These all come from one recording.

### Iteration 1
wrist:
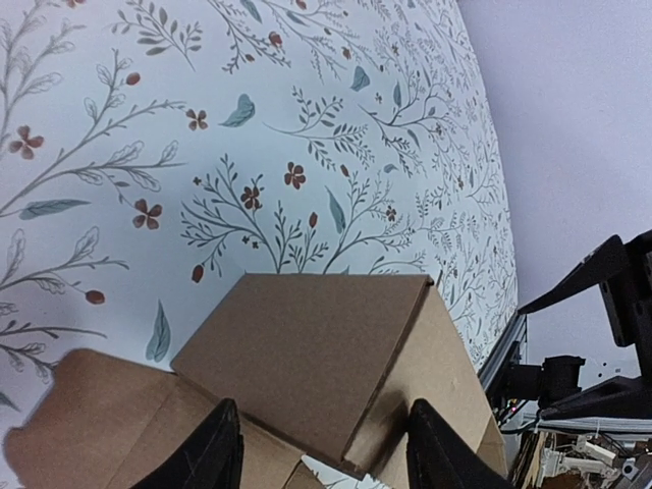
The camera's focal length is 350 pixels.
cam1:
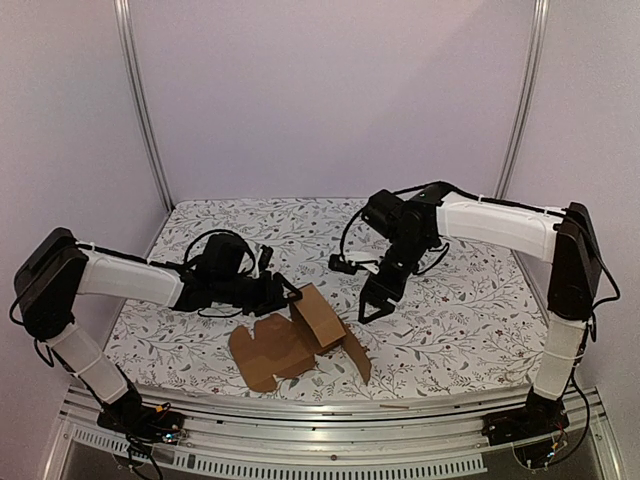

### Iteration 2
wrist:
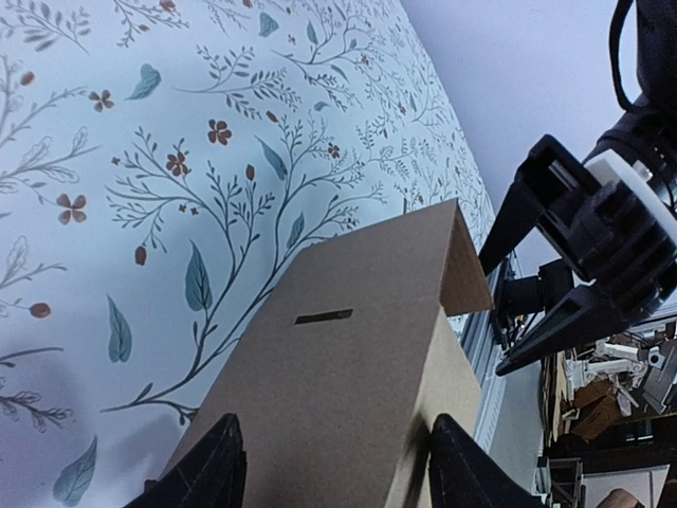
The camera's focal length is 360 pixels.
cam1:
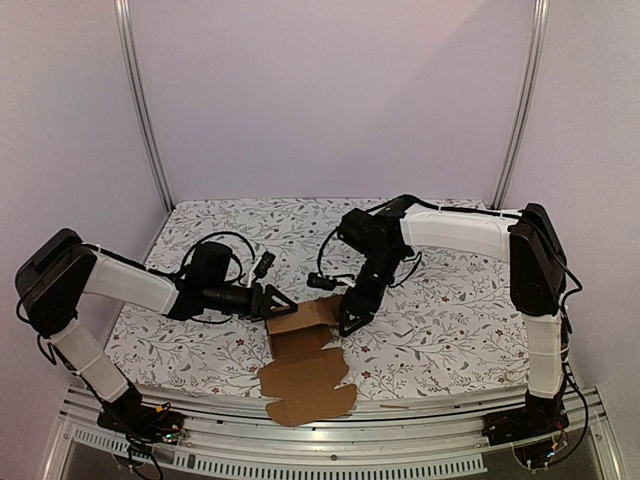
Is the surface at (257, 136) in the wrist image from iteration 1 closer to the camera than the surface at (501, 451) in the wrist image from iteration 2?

yes

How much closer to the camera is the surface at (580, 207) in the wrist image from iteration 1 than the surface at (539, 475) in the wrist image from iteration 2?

100 mm

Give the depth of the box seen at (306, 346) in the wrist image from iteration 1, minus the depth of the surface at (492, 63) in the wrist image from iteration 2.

-470 mm

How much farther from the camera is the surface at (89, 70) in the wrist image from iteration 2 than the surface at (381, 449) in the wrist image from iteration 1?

45 mm

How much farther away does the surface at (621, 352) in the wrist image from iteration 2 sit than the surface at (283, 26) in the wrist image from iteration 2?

748 mm

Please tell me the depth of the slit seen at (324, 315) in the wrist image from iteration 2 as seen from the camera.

146 mm

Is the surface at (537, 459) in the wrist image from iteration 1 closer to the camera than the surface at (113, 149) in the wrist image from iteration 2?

no

